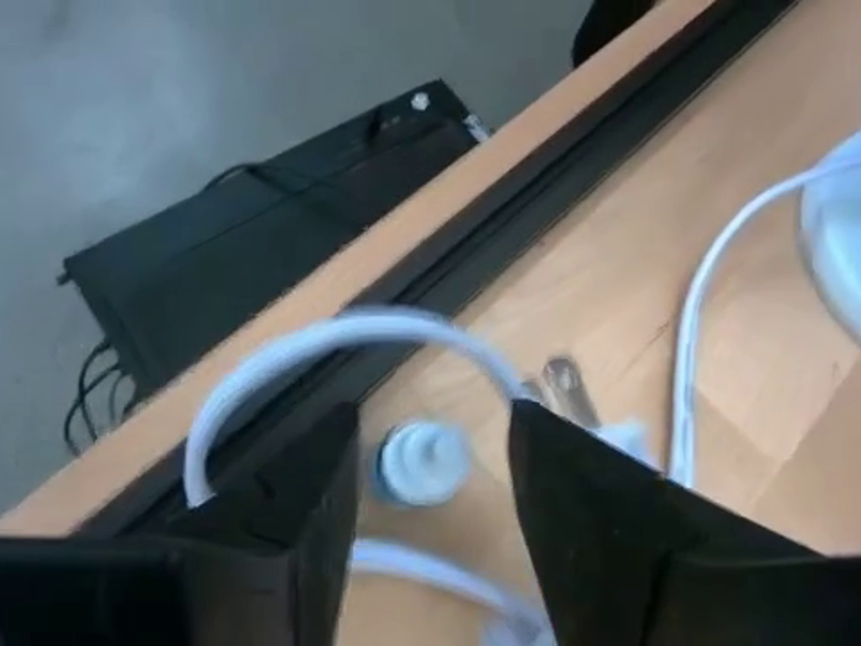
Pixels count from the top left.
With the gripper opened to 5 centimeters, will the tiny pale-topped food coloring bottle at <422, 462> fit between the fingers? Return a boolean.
true

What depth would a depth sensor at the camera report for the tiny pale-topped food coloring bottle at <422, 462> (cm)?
approx. 15.3 centimeters

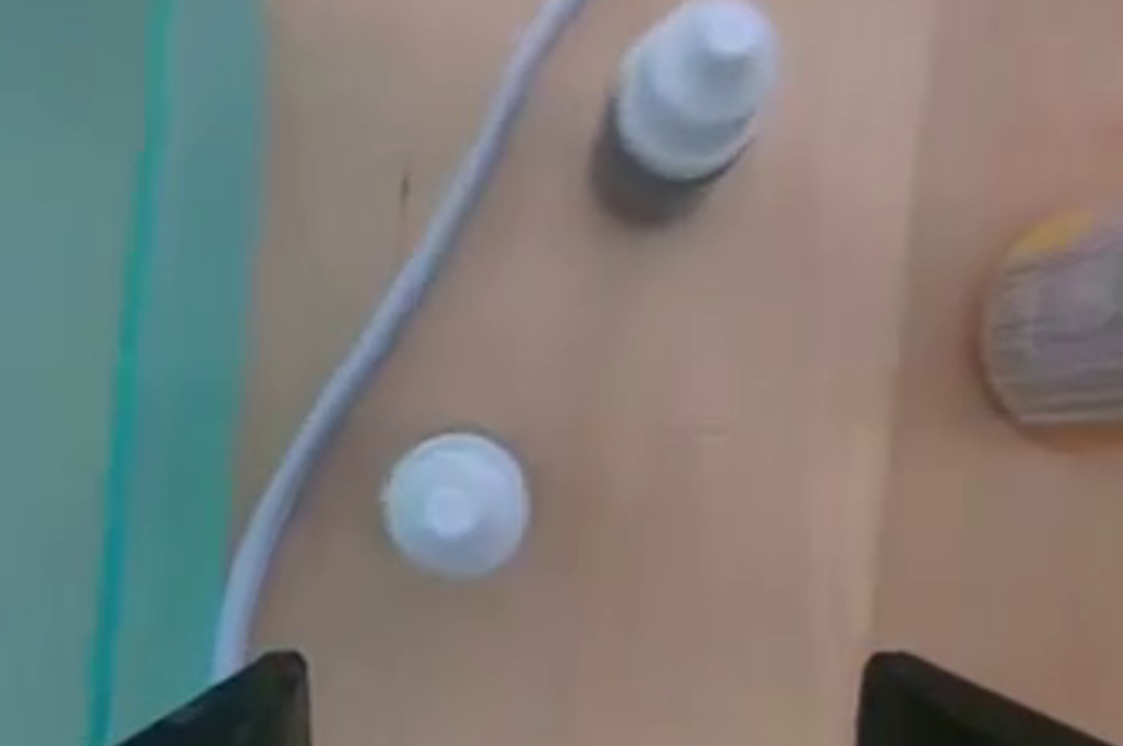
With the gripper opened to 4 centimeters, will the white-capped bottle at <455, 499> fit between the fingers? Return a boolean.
true

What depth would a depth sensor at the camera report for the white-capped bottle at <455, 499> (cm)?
approx. 12.6 centimeters

